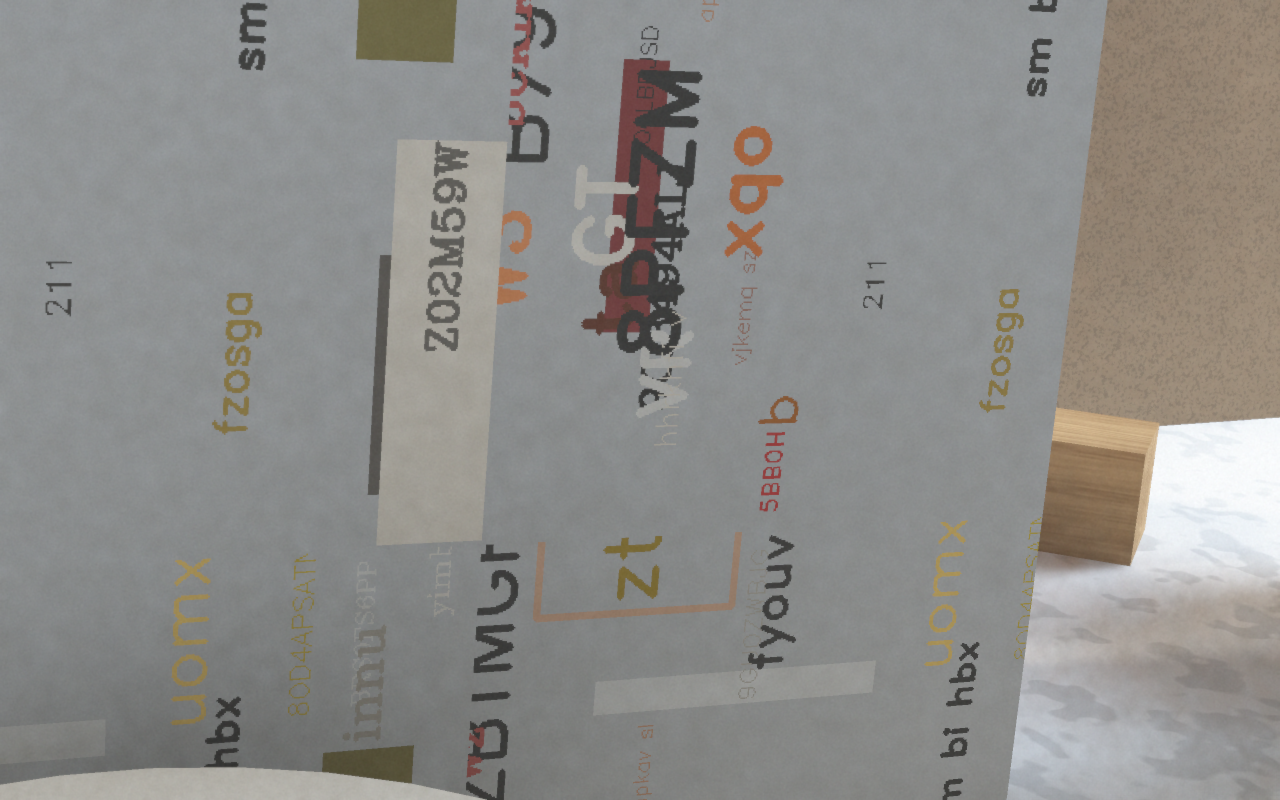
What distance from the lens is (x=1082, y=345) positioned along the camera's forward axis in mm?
464

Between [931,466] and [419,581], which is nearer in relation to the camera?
[419,581]

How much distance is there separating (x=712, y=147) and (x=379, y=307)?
0.126ft

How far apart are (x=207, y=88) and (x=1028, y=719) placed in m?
0.153

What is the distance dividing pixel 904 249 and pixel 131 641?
91 mm

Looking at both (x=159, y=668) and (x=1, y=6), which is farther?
(x=159, y=668)

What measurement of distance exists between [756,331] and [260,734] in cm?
6.7

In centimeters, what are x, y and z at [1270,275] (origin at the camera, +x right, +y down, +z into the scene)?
(13.4, -2.6, 48.4)

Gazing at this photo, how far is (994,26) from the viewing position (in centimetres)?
24.4

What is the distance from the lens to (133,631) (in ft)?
0.736

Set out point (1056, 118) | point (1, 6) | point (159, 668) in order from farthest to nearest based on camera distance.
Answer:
point (1056, 118), point (159, 668), point (1, 6)

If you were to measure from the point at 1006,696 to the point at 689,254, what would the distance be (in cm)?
7.0

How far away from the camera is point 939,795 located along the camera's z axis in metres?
0.267

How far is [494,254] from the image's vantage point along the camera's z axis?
229 mm

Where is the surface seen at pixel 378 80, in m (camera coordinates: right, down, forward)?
(-0.025, -0.031, 0.220)

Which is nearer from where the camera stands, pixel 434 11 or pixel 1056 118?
pixel 434 11

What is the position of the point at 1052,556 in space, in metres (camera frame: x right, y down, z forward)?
(0.070, 0.026, 0.384)

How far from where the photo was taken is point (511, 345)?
23.2 cm

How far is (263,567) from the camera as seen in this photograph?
228mm

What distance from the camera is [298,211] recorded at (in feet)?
0.721

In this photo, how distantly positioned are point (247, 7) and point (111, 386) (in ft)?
0.125

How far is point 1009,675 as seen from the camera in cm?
26.7

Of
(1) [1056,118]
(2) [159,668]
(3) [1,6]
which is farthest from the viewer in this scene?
(1) [1056,118]
